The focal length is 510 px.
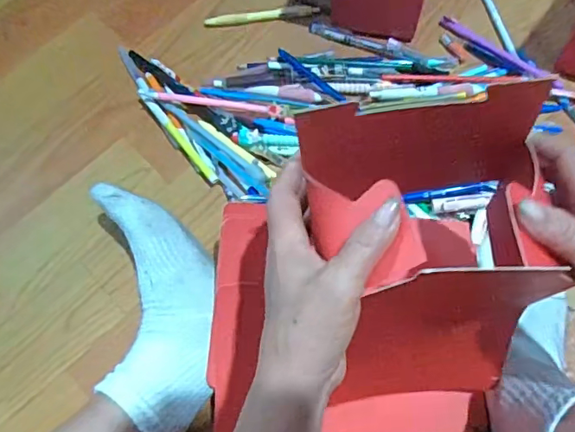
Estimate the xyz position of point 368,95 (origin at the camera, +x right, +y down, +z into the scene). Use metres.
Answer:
(0.094, -0.138, 0.584)

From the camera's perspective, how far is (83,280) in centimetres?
55.4

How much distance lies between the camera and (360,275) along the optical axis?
0.883 ft

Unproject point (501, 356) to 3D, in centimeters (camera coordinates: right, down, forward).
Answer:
(17.8, 11.6, 41.1)

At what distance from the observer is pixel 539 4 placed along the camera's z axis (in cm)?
63.0

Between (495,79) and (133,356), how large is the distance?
502 millimetres

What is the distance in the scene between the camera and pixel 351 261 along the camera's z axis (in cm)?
26.9

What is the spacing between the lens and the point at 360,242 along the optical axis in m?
0.272

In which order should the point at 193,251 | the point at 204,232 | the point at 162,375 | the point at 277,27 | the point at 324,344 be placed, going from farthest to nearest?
1. the point at 277,27
2. the point at 204,232
3. the point at 193,251
4. the point at 162,375
5. the point at 324,344

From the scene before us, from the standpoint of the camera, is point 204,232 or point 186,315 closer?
point 186,315

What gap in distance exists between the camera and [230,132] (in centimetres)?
57.3

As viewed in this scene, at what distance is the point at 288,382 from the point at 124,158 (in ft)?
1.331

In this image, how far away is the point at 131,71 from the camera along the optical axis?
61.9 centimetres

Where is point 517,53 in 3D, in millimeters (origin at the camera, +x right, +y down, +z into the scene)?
(279, -197, 607)

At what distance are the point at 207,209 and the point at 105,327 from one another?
162 millimetres

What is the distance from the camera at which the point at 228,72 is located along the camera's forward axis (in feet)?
2.019

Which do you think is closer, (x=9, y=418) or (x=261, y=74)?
(x=9, y=418)

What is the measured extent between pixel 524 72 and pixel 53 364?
2.005 ft

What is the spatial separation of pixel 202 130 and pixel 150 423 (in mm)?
314

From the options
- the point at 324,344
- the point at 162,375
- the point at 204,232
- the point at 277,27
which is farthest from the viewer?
the point at 277,27

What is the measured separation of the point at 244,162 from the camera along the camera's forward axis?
1.863 feet

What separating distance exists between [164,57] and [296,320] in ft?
1.524

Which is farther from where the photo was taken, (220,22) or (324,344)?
(220,22)
